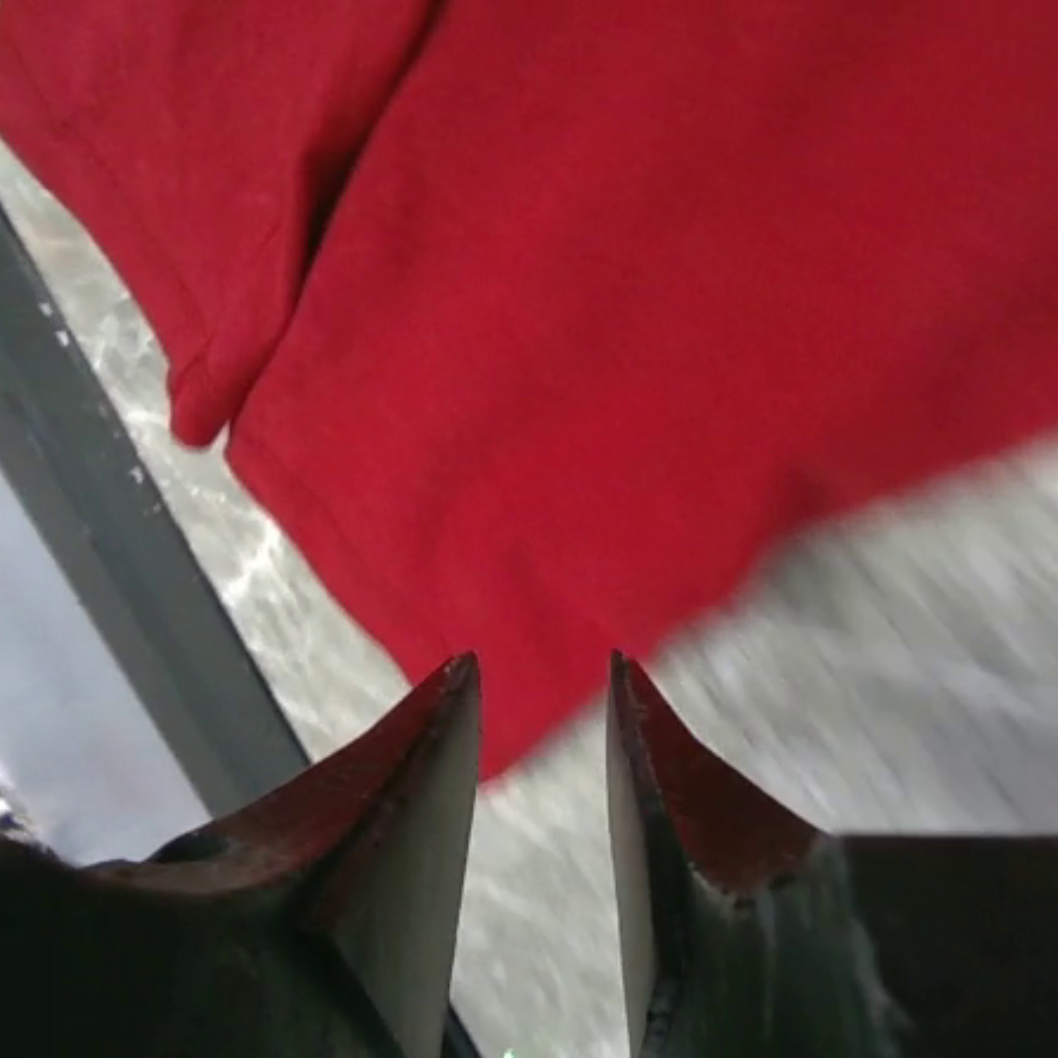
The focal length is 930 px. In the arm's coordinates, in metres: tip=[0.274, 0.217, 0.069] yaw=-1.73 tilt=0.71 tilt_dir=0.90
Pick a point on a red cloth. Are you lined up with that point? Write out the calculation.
Red cloth: pixel (557, 301)
Spot straight below the gripper: (704, 546)
Gap right in the image: about -0.035 m
Gap up in the image: about 0.043 m
Image right, in the arm's axes = (cos(yaw), sin(yaw)) = (cos(-1.73), sin(-1.73)) = (-0.159, -0.987)
Image up, in the arm's axes = (-sin(yaw), cos(yaw)) = (0.987, -0.159)
Move = gap right * image right + gap up * image up = -0.035 * (-0.159, -0.987) + 0.043 * (0.987, -0.159) = (0.048, 0.028) m
Target = tip + move = (0.274, 0.217) + (0.048, 0.028) = (0.322, 0.245) m
Distance to move = sqrt(0.048^2 + 0.028^2) = 0.056 m
Lined up (within 0.02 m)? 0.056 >= 0.02, so no
